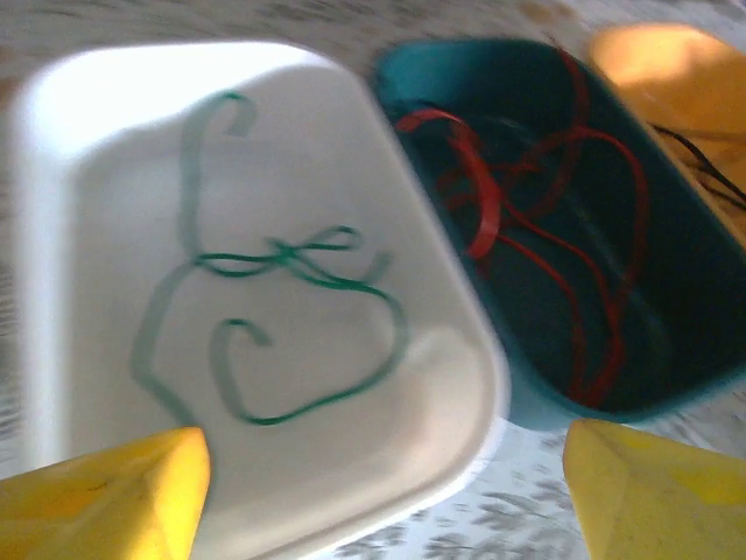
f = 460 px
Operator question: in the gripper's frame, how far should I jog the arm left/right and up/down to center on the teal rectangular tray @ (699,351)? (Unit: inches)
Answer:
Move the gripper 7.0 inches right and 2.9 inches down.
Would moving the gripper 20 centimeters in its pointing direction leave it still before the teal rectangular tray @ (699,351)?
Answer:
no
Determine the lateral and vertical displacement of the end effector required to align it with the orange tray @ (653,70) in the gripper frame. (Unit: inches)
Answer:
In the gripper's own frame, pointing the fingers straight at the orange tray @ (653,70) calls for a shift of 8.7 inches right and 2.6 inches up.
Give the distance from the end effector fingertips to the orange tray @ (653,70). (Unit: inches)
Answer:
I estimate 16.1 inches.
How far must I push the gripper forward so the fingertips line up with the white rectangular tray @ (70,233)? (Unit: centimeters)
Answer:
About 15.0 centimeters along the axis.
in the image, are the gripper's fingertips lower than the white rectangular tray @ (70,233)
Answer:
Yes.
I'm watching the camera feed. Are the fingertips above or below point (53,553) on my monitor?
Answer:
The fingertips appear above point (53,553) in the camera image.
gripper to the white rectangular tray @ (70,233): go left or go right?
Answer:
Left, as far as I can tell.
